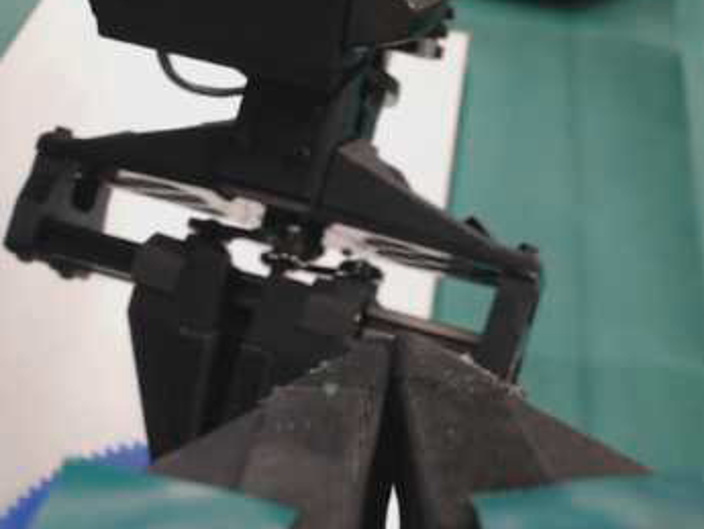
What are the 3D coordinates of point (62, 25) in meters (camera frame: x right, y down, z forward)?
(-0.148, -0.122, 0.669)

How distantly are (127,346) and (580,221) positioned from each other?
0.211m

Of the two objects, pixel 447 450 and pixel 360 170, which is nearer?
pixel 447 450

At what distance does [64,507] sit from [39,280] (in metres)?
0.439

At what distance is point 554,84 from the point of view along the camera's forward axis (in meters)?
0.666

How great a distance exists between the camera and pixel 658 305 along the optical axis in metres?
0.534

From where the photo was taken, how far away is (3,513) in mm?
419

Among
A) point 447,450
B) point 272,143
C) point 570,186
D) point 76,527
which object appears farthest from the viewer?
point 570,186

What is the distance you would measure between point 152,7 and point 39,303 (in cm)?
22.1

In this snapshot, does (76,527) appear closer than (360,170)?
Yes

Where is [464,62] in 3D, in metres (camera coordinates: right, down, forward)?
(0.058, -0.104, 0.675)

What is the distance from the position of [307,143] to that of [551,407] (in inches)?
7.91

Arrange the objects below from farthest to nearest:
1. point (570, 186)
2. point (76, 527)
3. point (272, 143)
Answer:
point (570, 186) > point (272, 143) > point (76, 527)

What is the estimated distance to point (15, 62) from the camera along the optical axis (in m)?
0.638

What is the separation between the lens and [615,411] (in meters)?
0.482

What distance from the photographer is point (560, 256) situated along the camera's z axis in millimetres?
554

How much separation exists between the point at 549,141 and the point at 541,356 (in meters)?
0.154

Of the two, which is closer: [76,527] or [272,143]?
[76,527]

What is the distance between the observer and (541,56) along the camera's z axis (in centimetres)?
68.8

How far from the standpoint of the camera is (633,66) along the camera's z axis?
68.9 cm

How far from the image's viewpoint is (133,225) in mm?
544

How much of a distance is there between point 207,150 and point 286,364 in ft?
0.189

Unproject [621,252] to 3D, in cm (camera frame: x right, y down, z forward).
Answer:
(11.6, -0.5, 56.0)
